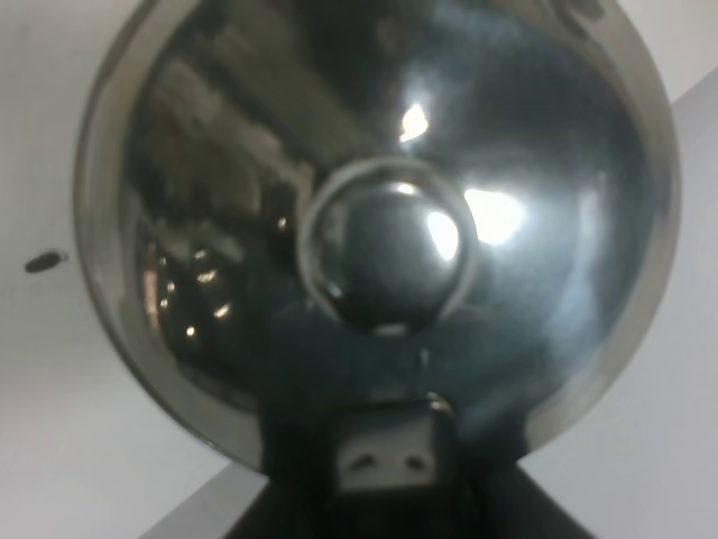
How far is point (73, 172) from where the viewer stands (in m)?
0.20

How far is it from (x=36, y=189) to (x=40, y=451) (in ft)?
0.45

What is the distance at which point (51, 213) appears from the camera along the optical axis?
20.9 cm

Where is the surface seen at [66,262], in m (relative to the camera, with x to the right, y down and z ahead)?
(-0.096, -0.004, 0.225)

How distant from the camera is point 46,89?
18.2 centimetres

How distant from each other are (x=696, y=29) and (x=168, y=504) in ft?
1.30

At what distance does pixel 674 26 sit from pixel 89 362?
33.0cm

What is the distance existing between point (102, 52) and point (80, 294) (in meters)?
0.09

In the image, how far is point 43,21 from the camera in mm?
170

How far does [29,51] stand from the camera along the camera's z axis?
6.82 inches

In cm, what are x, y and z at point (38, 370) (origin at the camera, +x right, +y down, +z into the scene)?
(-11.8, 3.6, 25.2)

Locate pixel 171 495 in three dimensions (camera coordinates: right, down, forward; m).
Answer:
(-0.104, 0.124, 0.381)

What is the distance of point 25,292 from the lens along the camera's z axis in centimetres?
22.4

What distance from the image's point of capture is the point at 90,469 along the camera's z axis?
31.6 centimetres

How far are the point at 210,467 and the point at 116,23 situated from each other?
27.3 centimetres

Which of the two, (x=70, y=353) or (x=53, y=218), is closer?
(x=53, y=218)

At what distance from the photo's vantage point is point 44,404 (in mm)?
267

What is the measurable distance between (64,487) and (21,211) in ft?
0.54

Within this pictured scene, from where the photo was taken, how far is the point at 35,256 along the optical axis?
216 millimetres
